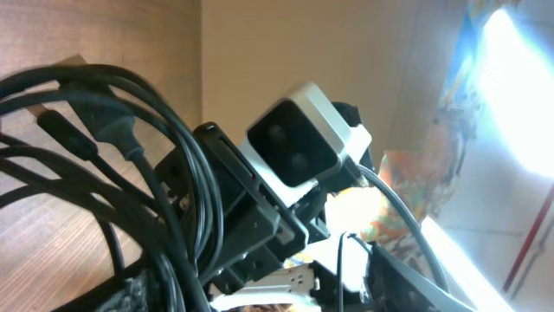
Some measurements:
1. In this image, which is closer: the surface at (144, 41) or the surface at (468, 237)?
the surface at (144, 41)
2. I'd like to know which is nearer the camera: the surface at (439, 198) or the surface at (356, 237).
the surface at (356, 237)
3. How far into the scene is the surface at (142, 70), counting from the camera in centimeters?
50 centimetres
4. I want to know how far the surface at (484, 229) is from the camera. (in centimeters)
265 centimetres
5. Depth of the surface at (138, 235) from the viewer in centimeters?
8 centimetres
